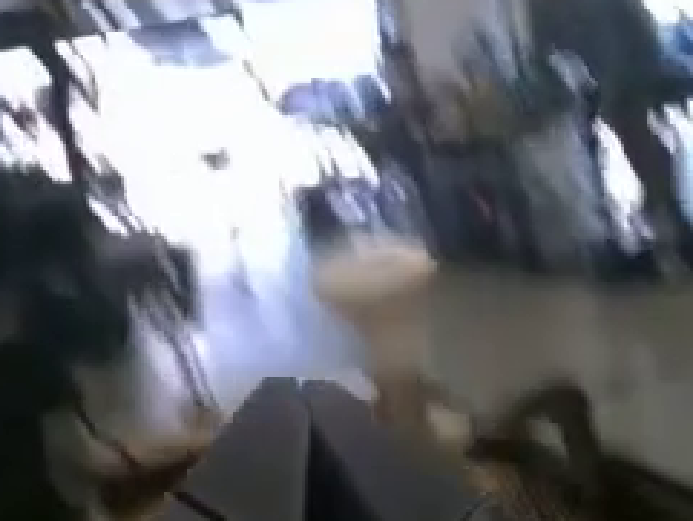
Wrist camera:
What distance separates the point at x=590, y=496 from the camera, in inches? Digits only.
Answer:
24.3
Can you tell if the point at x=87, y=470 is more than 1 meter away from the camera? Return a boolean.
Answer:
False
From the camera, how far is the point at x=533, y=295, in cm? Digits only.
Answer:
455.2
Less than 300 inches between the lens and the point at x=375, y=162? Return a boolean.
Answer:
True
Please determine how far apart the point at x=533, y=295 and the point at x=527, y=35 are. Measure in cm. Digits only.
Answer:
120.8
